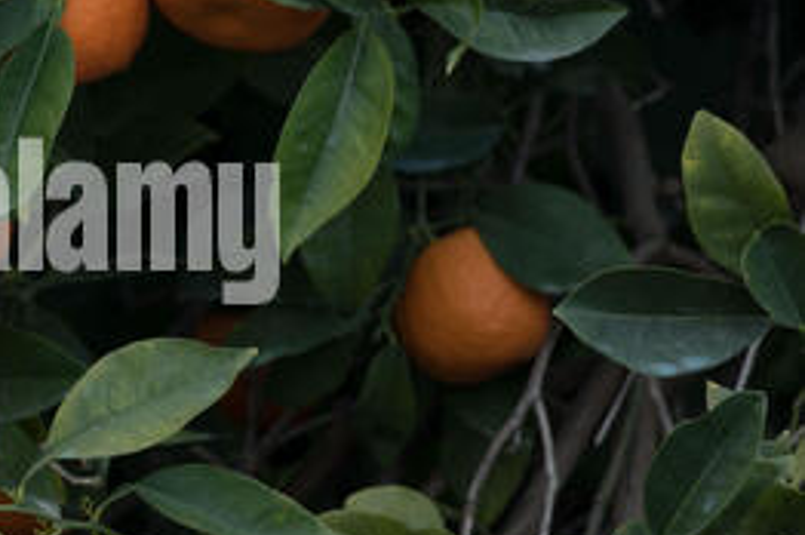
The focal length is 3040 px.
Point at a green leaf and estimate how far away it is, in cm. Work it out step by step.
Pixel: (333, 133)
Opposite edges: (284, 259), (370, 32)
Size in pixels = √((370 − 284)² + (259 − 32)²) = 243 px
True size ≈ 8.7 cm
Distance = focal length × true size ÷ size in pixels = 3040 × 8.7 ÷ 243 = 108.8 cm
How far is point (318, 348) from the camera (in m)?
1.314
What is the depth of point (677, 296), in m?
1.156
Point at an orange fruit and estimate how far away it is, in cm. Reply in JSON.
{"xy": [93, 4], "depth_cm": 111.3}
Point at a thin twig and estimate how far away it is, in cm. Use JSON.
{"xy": [508, 431], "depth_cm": 125.5}
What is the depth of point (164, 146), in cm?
125.6
